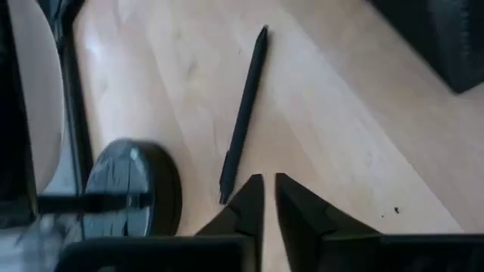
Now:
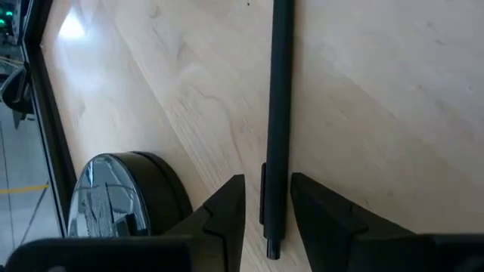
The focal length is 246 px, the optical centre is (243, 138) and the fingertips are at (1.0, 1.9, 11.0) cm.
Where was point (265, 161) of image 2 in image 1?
[228, 150]
